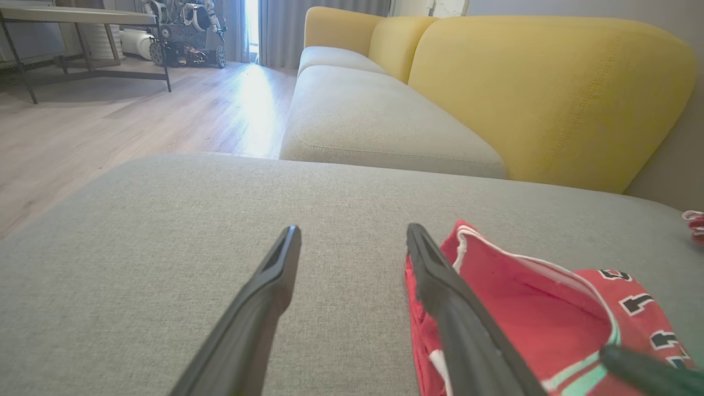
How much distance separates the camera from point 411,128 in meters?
0.681

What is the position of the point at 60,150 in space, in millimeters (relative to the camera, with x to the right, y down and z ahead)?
(-1181, -241, 1031)

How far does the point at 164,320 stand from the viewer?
7.03 inches

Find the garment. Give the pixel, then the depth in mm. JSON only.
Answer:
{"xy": [523, 307], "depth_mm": 206}

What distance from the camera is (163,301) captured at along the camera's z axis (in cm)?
19.0

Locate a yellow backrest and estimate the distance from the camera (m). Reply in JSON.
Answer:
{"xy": [550, 93], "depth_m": 0.613}

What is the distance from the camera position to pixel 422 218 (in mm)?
310

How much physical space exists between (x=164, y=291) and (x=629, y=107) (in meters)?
0.858

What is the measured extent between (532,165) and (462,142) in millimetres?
183

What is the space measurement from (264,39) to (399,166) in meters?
3.406

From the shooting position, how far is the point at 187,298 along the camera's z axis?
19.4 cm

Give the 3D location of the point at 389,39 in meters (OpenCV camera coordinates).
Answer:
(0.269, -1.221, 1.902)

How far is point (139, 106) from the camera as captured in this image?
1.537m

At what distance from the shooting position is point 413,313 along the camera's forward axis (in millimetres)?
201

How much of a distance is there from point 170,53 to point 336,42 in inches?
63.41

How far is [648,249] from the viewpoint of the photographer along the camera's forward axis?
0.326 metres

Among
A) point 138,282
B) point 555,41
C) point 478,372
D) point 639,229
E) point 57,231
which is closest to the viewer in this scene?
point 478,372

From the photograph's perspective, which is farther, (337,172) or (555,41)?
(555,41)

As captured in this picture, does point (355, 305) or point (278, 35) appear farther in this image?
point (278, 35)
